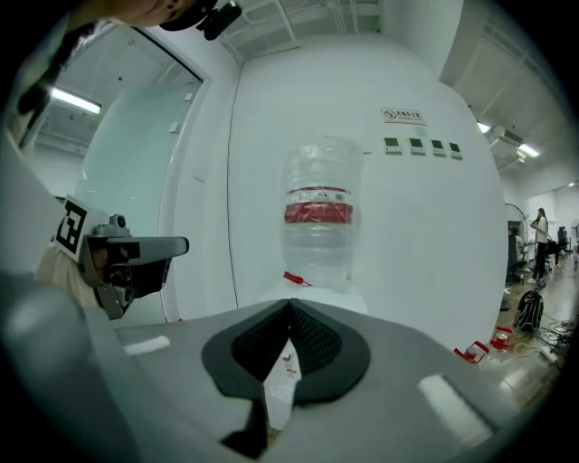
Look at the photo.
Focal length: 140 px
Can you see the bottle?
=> yes
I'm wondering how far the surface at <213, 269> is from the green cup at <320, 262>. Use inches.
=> The camera can't see the green cup from here.
